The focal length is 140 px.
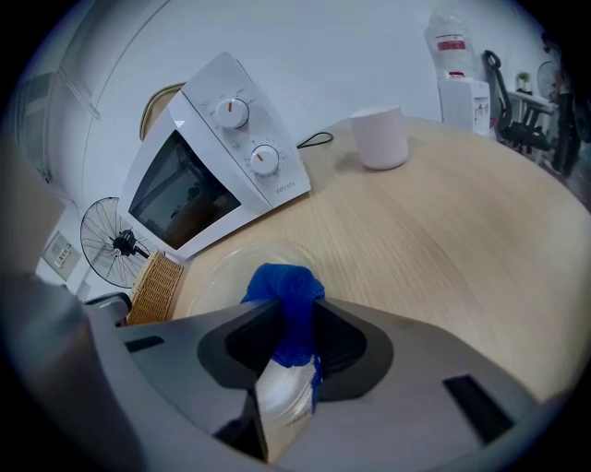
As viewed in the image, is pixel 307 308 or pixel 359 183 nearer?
pixel 307 308

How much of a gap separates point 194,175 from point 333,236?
0.244 meters

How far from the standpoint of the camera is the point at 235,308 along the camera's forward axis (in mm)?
82

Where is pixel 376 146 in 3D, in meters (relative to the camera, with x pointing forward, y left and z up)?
(0.173, -0.118, 0.129)

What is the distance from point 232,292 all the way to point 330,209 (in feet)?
0.634

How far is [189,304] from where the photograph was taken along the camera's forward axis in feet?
0.745

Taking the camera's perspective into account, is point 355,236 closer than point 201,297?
Yes

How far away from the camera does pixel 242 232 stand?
11.57 inches

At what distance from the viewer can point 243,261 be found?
0.741ft

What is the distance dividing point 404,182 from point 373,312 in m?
0.189

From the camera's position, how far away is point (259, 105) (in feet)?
0.450

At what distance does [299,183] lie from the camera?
8.82 inches

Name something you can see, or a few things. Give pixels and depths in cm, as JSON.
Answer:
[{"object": "plate", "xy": [217, 271], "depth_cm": 24.5}, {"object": "cloth", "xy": [282, 288], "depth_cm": 10.8}]

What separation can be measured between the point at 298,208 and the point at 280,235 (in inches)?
2.41

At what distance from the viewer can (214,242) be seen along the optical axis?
34.0 centimetres

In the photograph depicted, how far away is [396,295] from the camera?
0.097 metres

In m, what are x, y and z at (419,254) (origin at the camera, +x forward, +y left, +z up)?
(0.105, -0.114, -0.021)

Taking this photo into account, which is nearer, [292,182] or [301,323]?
[301,323]
